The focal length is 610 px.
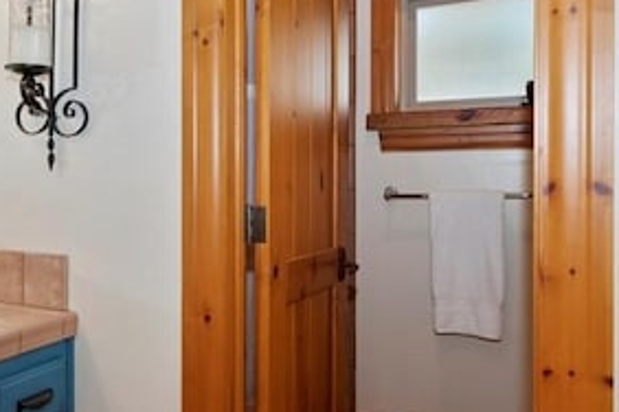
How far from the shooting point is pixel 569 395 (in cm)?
122

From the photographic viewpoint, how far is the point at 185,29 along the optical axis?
142 cm

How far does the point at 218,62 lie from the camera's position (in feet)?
4.60

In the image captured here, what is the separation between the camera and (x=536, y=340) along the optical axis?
4.11 feet

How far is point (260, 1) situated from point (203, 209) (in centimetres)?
53

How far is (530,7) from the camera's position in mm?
2828

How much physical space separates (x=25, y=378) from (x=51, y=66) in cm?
80

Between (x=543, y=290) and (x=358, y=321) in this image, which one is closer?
(x=543, y=290)

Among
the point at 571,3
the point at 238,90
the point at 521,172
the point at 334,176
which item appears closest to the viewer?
the point at 571,3

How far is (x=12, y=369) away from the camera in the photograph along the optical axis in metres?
1.35

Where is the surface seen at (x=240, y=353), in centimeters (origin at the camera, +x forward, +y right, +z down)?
(146, -17, 35)

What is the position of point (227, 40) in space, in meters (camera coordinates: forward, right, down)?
(1.41, -0.20, -0.39)

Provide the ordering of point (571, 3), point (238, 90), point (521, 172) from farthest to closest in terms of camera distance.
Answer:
point (521, 172) > point (238, 90) > point (571, 3)

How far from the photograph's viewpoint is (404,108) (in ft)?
9.81

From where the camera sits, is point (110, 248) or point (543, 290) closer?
point (543, 290)

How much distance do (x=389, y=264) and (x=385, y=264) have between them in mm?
21

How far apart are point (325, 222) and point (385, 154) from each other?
112 cm

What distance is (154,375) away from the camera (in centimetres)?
149

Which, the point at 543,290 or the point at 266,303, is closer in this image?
the point at 543,290

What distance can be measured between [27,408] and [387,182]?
1.97 m

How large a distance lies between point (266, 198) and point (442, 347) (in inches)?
67.9

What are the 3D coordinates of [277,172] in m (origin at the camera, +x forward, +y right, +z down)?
(1.54, -0.09, -0.09)

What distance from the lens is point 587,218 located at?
120cm
